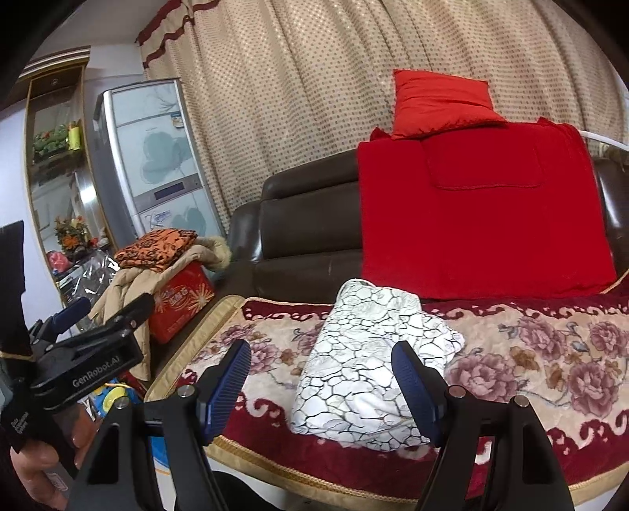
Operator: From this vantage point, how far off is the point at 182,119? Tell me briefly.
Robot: I'd estimate 96.8 cm.
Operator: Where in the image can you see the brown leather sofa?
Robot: 307,228
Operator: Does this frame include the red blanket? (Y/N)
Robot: Y
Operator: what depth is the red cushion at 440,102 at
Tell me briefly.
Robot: Approximately 58.9 cm.
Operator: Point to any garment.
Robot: 370,366
